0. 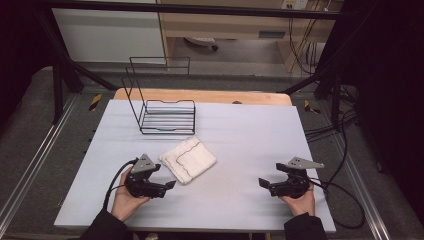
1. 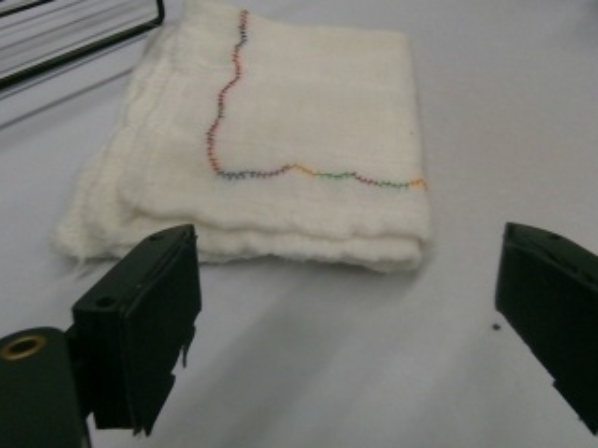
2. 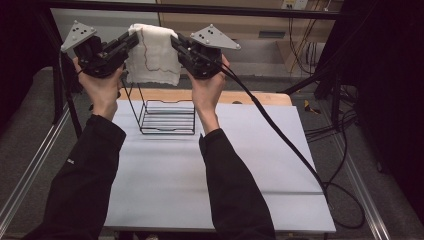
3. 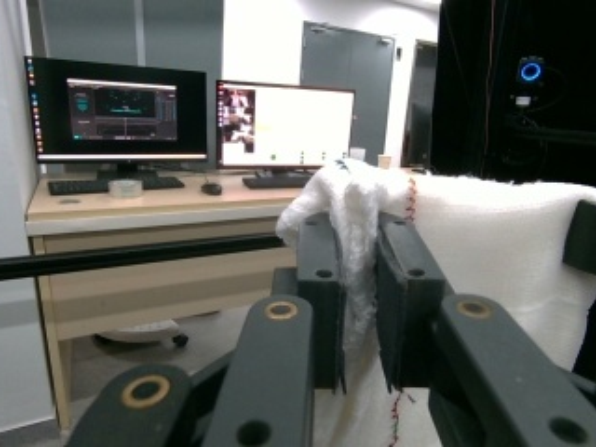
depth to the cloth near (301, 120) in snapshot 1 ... 7 inches
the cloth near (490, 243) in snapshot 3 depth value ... 5 inches
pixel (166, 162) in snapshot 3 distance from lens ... 65 inches
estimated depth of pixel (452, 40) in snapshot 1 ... 10 inches
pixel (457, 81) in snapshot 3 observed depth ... 50 inches
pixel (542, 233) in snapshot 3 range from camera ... 5 inches
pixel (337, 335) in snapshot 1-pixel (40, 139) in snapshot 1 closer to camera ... pixel (337, 335) in snapshot 1
